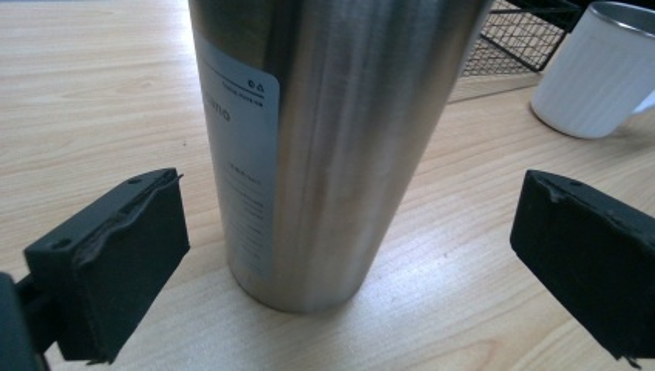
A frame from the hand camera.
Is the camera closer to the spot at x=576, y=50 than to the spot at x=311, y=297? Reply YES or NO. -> NO
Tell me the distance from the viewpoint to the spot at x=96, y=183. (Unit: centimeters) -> 21.9 cm
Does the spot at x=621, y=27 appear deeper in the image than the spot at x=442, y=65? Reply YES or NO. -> YES
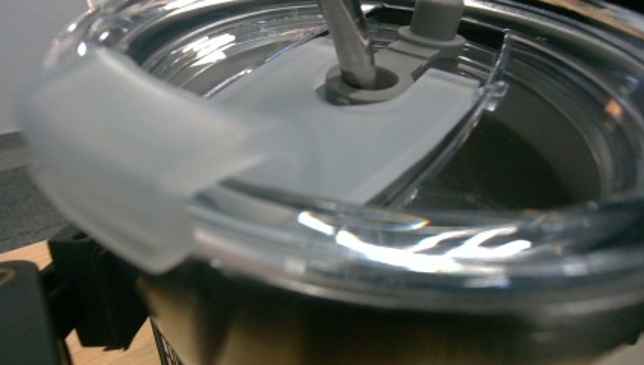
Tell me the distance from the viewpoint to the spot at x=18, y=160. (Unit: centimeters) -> 132.0 cm
